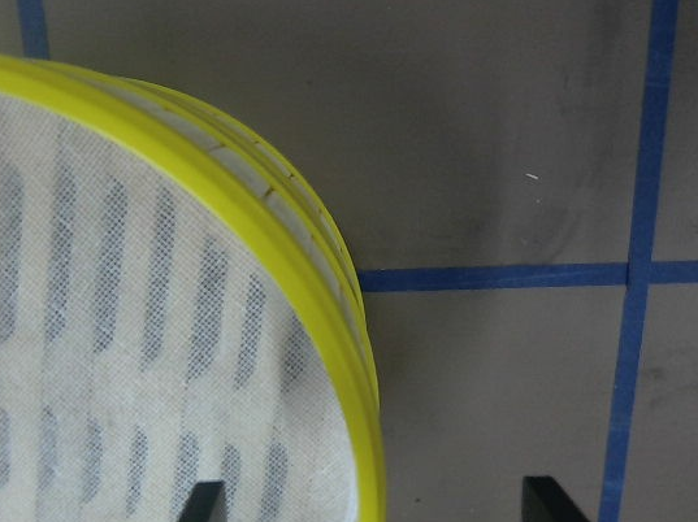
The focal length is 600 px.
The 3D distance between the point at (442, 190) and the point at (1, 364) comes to 0.170 m.
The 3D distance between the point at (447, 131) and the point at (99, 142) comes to 0.138 m.
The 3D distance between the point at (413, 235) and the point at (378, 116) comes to 0.051 m.
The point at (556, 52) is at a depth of 0.236 m.
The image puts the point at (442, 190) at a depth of 0.248 m.
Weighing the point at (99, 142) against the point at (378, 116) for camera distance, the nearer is the point at (99, 142).
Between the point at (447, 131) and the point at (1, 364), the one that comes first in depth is the point at (1, 364).
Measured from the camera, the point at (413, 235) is 0.253 m away.
